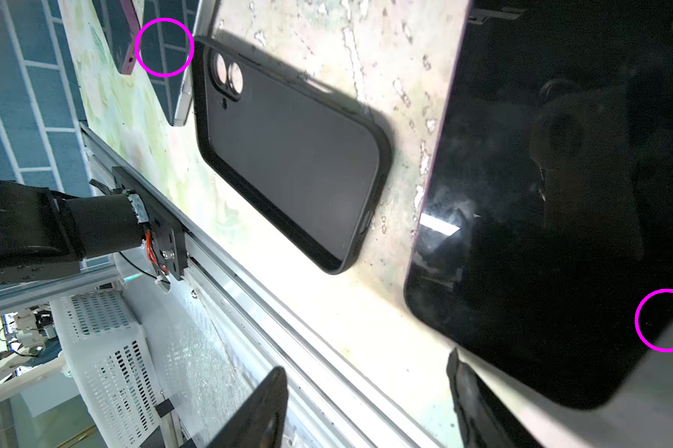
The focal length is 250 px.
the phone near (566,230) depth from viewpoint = 71 mm
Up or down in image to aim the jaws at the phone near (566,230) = up
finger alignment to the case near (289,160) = left: 40 mm and up: 59 mm
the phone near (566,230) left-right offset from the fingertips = right: 57 mm
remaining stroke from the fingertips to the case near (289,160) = 77 mm
